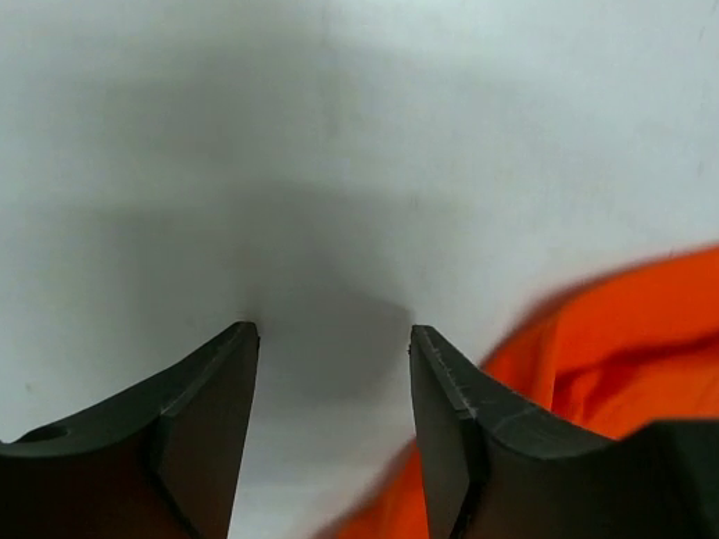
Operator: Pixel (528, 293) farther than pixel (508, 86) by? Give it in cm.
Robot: 2.9
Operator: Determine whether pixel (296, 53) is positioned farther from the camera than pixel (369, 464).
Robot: No
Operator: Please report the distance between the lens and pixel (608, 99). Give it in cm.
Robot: 13.5
